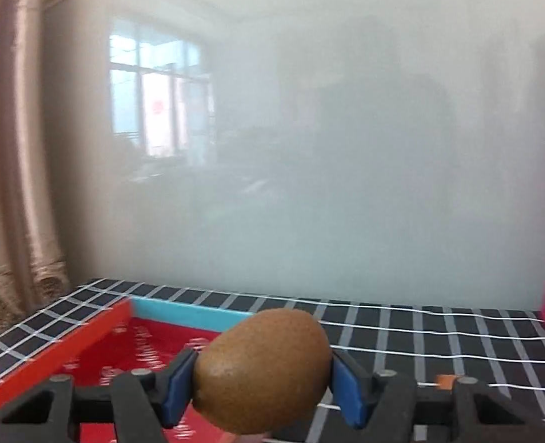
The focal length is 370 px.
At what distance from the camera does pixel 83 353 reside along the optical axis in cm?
27.4

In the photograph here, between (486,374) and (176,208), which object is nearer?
(486,374)

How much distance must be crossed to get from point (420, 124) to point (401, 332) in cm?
24.9

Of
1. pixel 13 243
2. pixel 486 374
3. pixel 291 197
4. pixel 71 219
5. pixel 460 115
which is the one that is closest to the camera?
pixel 486 374

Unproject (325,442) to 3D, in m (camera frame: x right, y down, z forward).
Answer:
(0.038, 0.153, 0.226)

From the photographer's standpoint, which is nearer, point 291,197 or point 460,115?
point 460,115

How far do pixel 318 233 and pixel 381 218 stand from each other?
85 millimetres

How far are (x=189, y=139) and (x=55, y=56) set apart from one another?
0.357 metres

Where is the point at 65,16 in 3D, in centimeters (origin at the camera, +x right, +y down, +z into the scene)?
(-38.4, -40.6, 55.0)

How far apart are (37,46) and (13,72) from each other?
6.1 centimetres

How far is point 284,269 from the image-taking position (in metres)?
0.514

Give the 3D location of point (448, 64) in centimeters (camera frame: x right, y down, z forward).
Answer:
(21.6, -20.1, 39.8)

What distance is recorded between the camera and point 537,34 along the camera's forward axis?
0.346 meters

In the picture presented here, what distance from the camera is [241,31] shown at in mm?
468

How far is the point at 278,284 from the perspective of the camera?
0.520m

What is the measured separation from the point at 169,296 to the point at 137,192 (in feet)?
0.603

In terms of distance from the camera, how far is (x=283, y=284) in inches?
20.40

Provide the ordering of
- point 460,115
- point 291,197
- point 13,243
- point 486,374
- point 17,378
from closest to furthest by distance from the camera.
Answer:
point 17,378
point 486,374
point 460,115
point 291,197
point 13,243

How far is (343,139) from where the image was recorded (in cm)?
45.8

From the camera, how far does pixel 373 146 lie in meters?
0.448

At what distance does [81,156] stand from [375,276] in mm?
520

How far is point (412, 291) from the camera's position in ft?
1.519

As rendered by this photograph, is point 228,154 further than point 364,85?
Yes
